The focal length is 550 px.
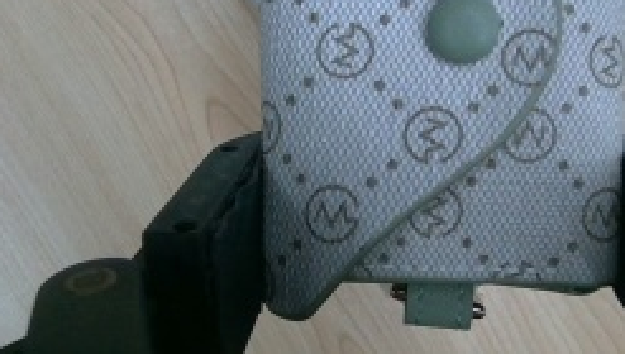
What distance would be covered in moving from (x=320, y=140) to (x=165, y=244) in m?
0.026

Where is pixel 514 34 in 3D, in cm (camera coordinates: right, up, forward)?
(2.9, 2.0, 7.4)

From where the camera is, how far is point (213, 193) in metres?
0.077

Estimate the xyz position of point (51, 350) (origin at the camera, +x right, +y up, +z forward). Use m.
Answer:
(-0.025, -0.017, 0.060)

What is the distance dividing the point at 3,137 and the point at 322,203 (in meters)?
0.178

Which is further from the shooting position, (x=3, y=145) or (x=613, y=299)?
(x=613, y=299)

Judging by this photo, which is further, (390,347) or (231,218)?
(390,347)

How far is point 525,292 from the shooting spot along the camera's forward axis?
10.25 inches

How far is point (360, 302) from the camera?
250 millimetres

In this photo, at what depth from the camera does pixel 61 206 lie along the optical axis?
225mm

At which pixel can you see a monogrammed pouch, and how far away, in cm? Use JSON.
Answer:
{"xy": [444, 59], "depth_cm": 7.6}

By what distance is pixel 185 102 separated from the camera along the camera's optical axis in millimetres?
223

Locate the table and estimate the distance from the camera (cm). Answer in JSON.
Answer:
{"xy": [11, 21], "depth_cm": 21.1}

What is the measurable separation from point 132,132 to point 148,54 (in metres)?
0.031

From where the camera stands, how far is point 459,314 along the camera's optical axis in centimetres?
8.5

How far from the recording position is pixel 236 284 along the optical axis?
0.078 m

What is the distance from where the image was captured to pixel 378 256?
0.272ft

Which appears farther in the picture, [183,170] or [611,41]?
[183,170]
